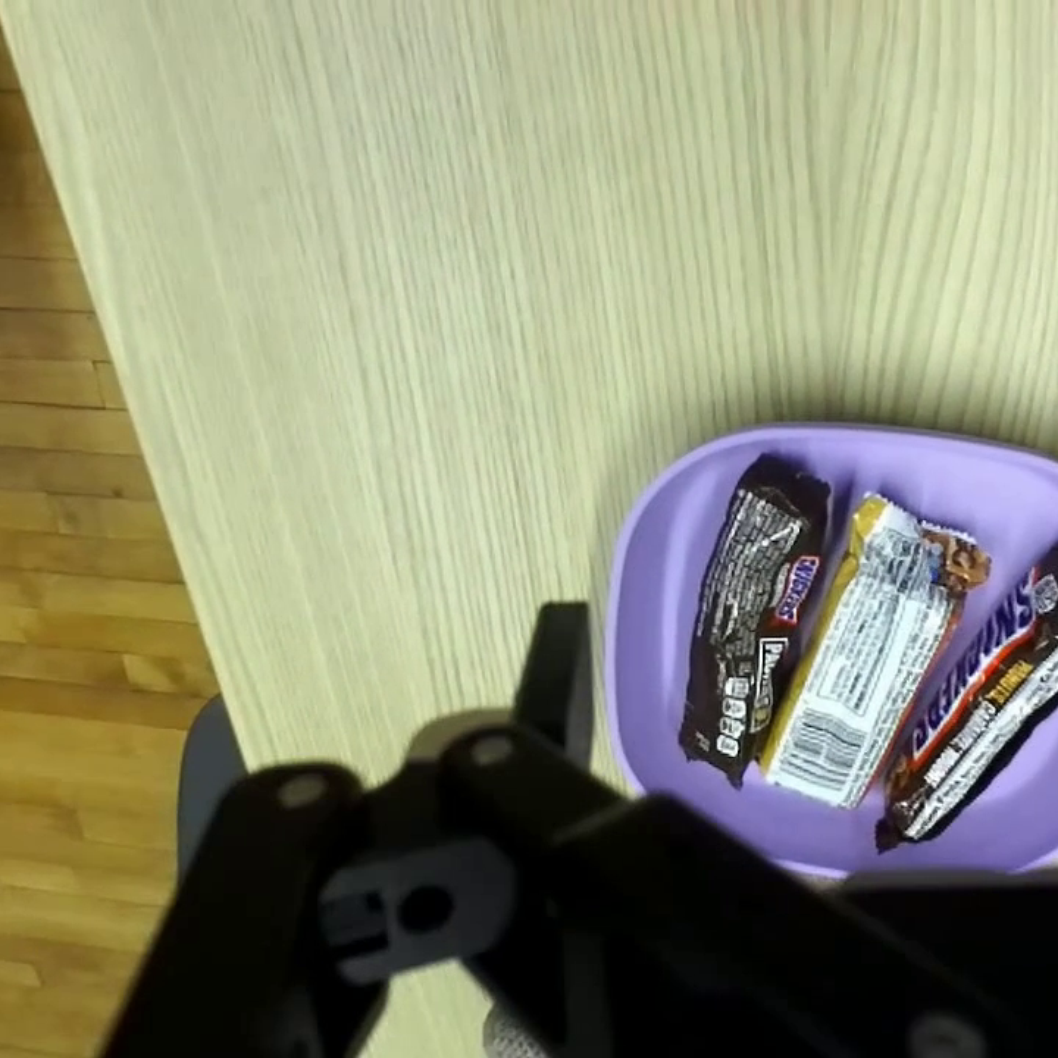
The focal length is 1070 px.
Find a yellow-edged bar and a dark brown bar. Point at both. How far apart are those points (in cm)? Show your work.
Yellow-edged bar: pixel (861, 654), depth ≈ 37.0 cm
Dark brown bar: pixel (756, 617), depth ≈ 37.3 cm
Offset in the image plane ≈ 3.8 cm
Depth offset = 37.3 − 37.0 = 0.3 cm
Straight-line distance = √(offset in the image plane² + depth offset²) = √(3.8² + 0.3²) = 3.8 cm
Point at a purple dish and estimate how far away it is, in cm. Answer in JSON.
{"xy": [648, 632], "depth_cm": 40.4}
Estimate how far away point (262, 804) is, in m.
0.105
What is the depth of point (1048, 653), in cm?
35.5
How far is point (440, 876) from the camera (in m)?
0.105
